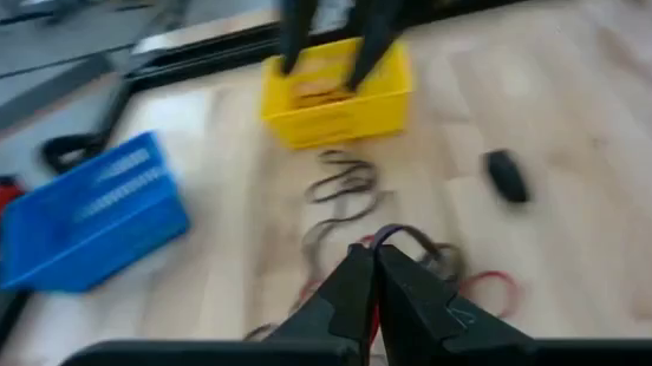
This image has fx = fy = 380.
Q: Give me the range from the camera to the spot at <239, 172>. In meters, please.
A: 0.414
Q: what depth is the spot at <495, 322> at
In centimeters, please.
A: 6.1
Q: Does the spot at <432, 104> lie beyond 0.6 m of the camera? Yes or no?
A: no
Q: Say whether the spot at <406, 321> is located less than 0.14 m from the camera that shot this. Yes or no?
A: yes
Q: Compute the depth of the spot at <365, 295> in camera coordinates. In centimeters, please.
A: 7.2
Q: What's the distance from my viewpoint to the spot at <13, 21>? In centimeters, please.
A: 382.1
